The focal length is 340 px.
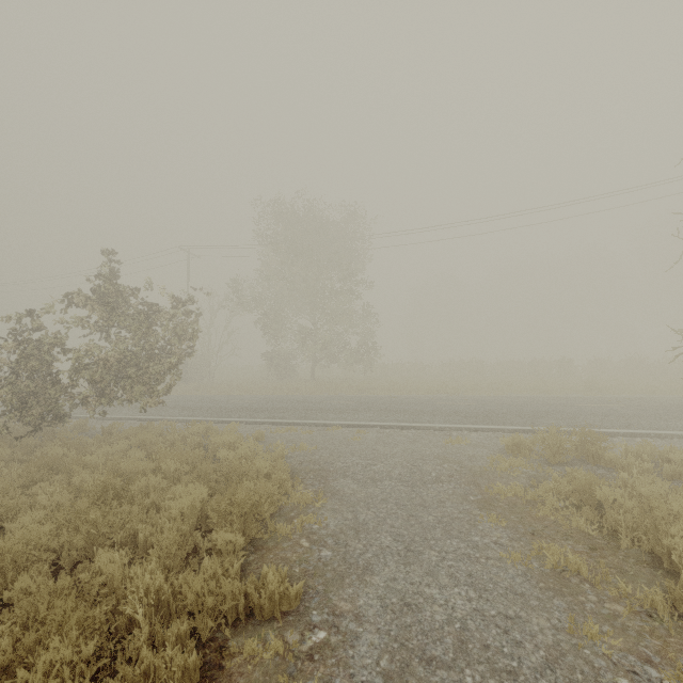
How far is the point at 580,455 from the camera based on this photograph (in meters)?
7.68

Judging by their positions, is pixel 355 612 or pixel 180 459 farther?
pixel 180 459

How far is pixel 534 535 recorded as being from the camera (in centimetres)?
488

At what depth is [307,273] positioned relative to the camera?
23.7 metres

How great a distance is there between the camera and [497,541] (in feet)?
15.6

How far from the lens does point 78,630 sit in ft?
9.33

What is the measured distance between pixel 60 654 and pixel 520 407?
13.3 metres

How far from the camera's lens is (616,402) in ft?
42.1

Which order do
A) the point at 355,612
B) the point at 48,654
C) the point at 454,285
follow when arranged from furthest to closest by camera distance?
1. the point at 454,285
2. the point at 355,612
3. the point at 48,654

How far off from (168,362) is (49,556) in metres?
7.33

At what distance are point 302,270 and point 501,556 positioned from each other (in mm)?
21392

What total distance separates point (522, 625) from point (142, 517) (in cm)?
518

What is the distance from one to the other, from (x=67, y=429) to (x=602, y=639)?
51.0 feet

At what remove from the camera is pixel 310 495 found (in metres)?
6.18

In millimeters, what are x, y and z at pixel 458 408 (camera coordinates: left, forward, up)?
(-4403, 12867, -2513)

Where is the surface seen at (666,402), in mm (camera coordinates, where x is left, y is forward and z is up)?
(-11865, 12469, -2240)

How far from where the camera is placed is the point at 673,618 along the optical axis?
333 cm

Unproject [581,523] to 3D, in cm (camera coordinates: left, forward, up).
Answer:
(-350, 499, -266)

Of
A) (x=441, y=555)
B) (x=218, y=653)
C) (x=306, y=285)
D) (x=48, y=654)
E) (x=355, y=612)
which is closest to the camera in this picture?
(x=48, y=654)

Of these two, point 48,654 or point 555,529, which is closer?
point 48,654

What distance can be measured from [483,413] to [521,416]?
1.15 m
